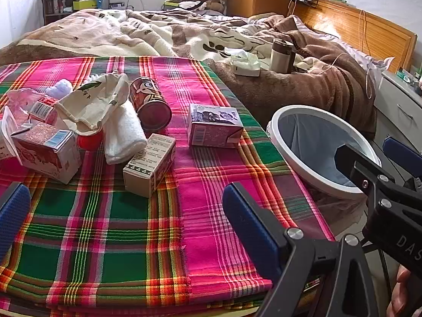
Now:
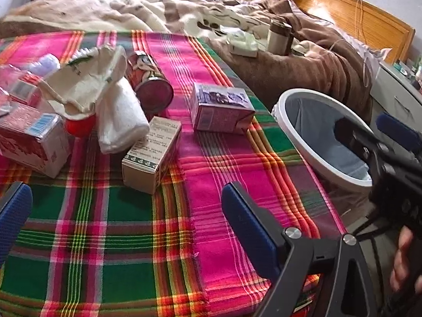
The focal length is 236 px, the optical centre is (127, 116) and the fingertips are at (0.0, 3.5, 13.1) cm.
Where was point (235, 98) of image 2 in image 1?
[226, 116]
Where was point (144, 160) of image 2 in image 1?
[141, 169]
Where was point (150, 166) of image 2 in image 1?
[145, 173]
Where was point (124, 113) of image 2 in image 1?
[126, 130]
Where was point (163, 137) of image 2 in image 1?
[159, 150]
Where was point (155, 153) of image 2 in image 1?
[151, 163]
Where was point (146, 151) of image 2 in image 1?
[143, 161]
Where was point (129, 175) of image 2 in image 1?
[129, 181]
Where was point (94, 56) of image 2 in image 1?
[102, 82]
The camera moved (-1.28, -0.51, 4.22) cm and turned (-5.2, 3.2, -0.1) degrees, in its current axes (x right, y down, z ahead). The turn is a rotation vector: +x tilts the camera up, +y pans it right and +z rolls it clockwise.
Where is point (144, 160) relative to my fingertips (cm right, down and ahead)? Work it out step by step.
In image 1: (141, 169)
Lens distortion: small
Corrected for the turn = (141, 169) rotated by (5.2, -3.2, 0.1) degrees = (128, 147)
Disparity in x = 128 - 144 = -16 px
Pixels from centre = 128 - 127 = 1 px
Depth = (focal length · move right - pixels from centre · move ahead) / disparity = (236 · (-1.28) - 1 · 4.22) / (-16) = (-302.08 - 4.22) / (-16) = -306.3 / (-16) = 19.1 cm
Right of the camera = (x - centre x) · depth / focal length = (144 - 127) · 19.1 / 236 = 1.4 cm
Down from the camera = (y - centre y) · depth / focal length = (160 - 116) · 19.1 / 236 = 3.6 cm
From the fingertips = (right, down, depth) - fingertips = (1.4, 3.6, 19.1) - (0.0, 3.5, 13.1) = (1.4, 0.1, 6.0) cm
Between the fingers? no
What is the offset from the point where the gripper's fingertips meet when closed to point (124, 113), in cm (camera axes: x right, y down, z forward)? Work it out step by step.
In image 1: (126, 130)
Lens distortion: small
Corrected for the turn = (126, 130) rotated by (5.2, -3.2, 0.1) degrees = (113, 109)
Disparity in x = 113 - 124 = -11 px
Pixels from centre = 113 - 127 = -14 px
Depth = (focal length · move right - pixels from centre · move ahead) / disparity = (236 · (-1.28) - (-14) · 4.22) / (-11) = (-302.08 - (-59.08)) / (-11) = -243 / (-11) = 22.1 cm
Right of the camera = (x - centre x) · depth / focal length = (124 - 127) · 22.1 / 236 = -0.3 cm
Down from the camera = (y - centre y) · depth / focal length = (113 - 116) · 22.1 / 236 = -0.3 cm
From the fingertips = (right, down, depth) - fingertips = (-0.3, -0.3, 22.1) - (0.0, 3.5, 13.1) = (-0.3, -3.8, 9.0) cm
Between the fingers? no
